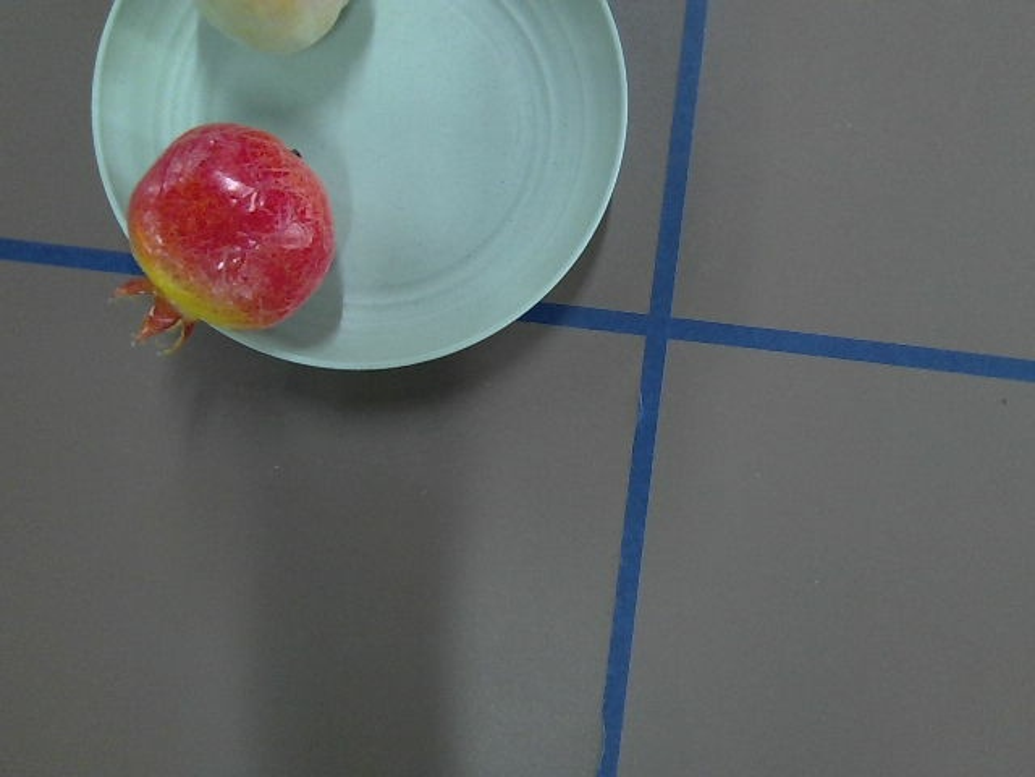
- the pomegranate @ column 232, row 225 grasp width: 7.5 centimeters
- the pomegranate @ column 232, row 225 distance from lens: 27.3 centimeters
